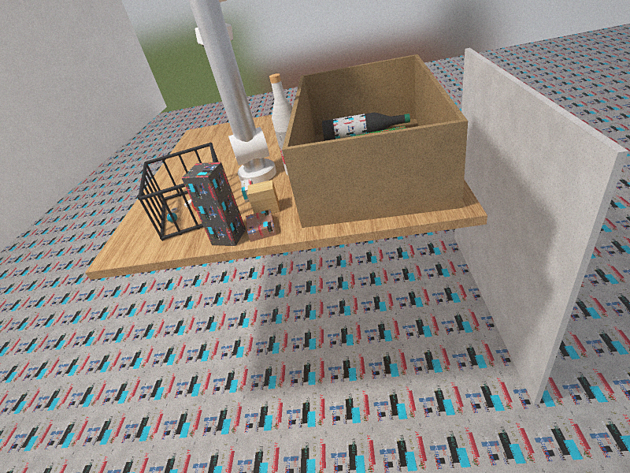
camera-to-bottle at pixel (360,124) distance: 128 cm.
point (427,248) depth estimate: 214 cm.
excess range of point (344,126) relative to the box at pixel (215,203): 41 cm.
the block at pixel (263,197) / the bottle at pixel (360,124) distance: 49 cm.
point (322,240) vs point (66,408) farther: Point (66,408).
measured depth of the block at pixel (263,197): 101 cm.
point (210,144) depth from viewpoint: 115 cm.
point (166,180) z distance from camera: 136 cm.
